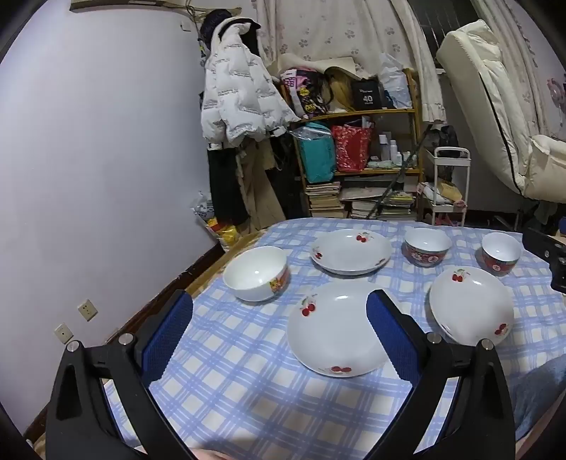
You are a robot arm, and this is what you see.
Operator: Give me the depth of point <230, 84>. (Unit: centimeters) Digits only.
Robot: 79.2
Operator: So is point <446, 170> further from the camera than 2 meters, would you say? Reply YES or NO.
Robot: NO
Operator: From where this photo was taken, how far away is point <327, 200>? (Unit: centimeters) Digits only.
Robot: 121.4
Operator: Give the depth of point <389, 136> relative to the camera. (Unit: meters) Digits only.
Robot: 1.050
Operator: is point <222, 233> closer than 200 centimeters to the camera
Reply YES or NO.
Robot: YES
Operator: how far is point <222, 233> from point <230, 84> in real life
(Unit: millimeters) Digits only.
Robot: 832
